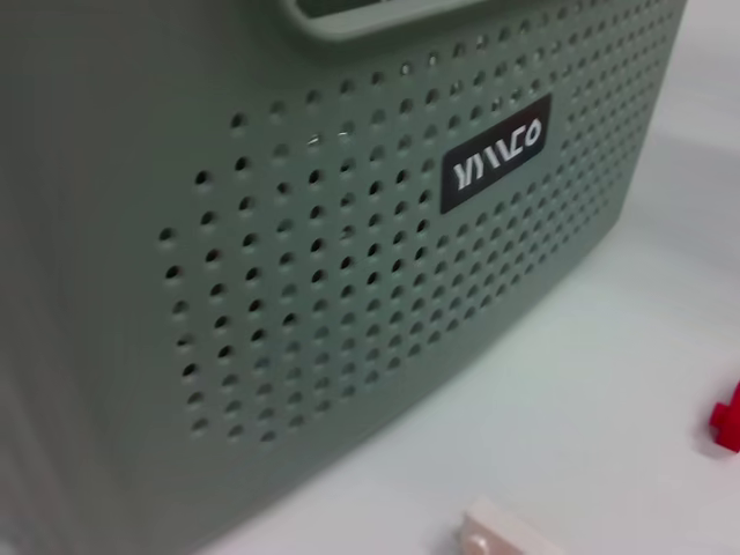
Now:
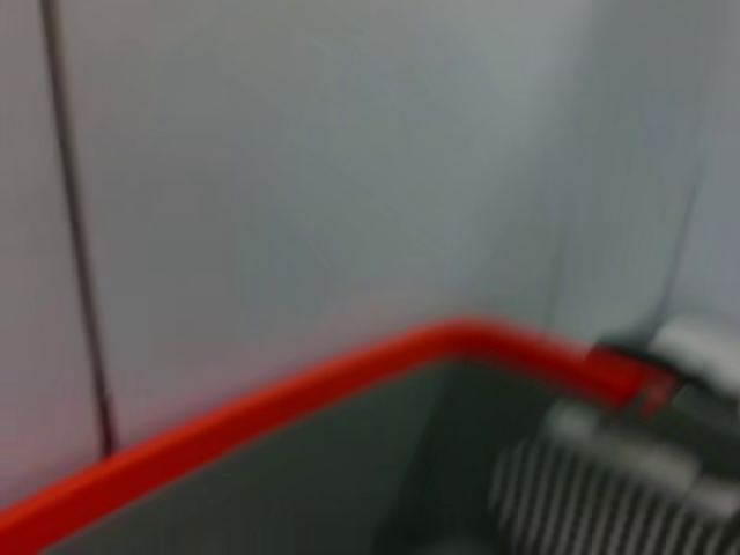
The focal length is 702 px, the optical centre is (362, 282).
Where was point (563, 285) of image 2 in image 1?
out of view
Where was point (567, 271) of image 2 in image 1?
out of view
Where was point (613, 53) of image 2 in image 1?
out of view
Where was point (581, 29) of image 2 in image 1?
out of view
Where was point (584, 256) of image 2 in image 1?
out of view
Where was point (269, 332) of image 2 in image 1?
out of view
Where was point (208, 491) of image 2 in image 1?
out of view
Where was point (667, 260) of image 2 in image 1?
out of view
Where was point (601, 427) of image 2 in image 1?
out of view
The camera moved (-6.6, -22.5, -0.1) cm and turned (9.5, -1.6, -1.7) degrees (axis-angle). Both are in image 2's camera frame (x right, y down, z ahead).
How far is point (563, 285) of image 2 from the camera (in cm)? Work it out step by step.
Same point in image 1: out of view, so can't triangulate
Estimated depth ≈ 60.5 cm
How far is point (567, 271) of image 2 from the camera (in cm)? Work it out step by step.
Same point in image 1: out of view, so can't triangulate
Estimated depth ≈ 60.0 cm
